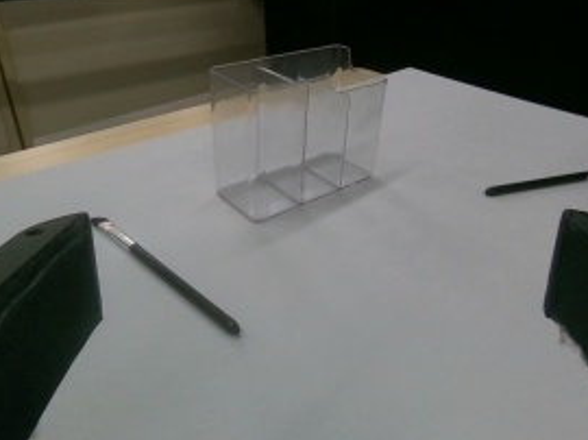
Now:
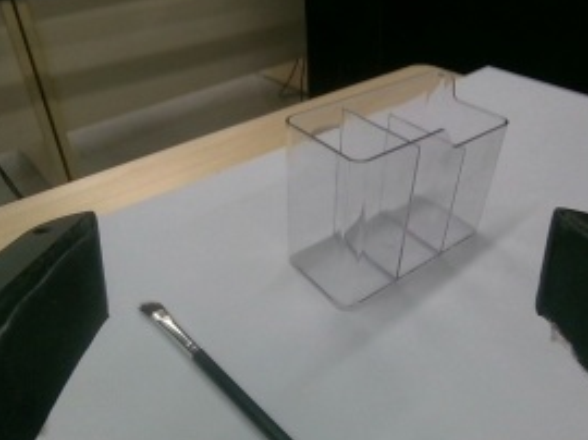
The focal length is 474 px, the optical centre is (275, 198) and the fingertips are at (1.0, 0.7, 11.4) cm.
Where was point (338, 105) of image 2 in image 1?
[253, 64]
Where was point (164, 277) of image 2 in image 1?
[110, 203]
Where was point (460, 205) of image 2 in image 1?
[353, 151]
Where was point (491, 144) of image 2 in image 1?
[373, 97]
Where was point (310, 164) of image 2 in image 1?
[229, 109]
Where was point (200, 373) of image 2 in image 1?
[135, 260]
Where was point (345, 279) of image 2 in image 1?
[258, 202]
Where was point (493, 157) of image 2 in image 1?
[377, 110]
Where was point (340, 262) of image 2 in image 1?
[257, 192]
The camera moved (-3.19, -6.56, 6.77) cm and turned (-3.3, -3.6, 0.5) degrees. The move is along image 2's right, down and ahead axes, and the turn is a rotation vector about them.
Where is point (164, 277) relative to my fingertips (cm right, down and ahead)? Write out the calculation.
Same point in image 1: (110, 203)
Lens distortion: small
With the camera's turn undone = (110, 203) rotated by (3.3, 3.6, -0.5) degrees = (143, 177)
Shift in y = 177 - 277 = -100 px
Pixels from centre = 177 - 198 = -21 px
Depth = (focal length * move down - pixels from centre * move ahead) / shift = (474 * (-6.56) - (-21) * 6.77) / (-100) = (-3109.44 - (-142.17)) / (-100) = -2967.27 / (-100) = 29.7 cm
Right of the camera = (x - centre x) * depth / focal length = (164 - 275) * 29.7 / 474 = -7.0 cm
Down from the camera = (y - centre y) * depth / focal length = (277 - 198) * 29.7 / 474 = 4.9 cm
Offset = (right, down, depth) - fingertips = (-7.0, 4.9, 29.7) - (1.0, 0.7, 11.4) = (-8.0, 4.2, 18.3) cm
Is that point where the fingertips would close? no
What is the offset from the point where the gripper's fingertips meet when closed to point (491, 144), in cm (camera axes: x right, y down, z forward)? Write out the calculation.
Same point in image 1: (373, 97)
Lens distortion: small
With the camera's turn undone = (373, 97) rotated by (3.3, 3.6, -0.5) degrees = (405, 65)
Shift in x = 405 - 491 = -86 px
Pixels from centre = 405 - 275 = 130 px
Depth = (focal length * move right - pixels from centre * move ahead) / shift = (474 * (-3.19) - 130 * 6.77) / (-86) = (-1512.06 - 880.1) / (-86) = -2392.16 / (-86) = 27.8 cm
Right of the camera = (x - centre x) * depth / focal length = (491 - 275) * 27.8 / 474 = 12.7 cm
Down from the camera = (y - centre y) * depth / focal length = (144 - 198) * 27.8 / 474 = -3.2 cm
Offset = (right, down, depth) - fingertips = (12.7, -3.2, 27.8) - (1.0, 0.7, 11.4) = (11.7, -3.9, 16.4) cm
Is that point where the fingertips would close? no
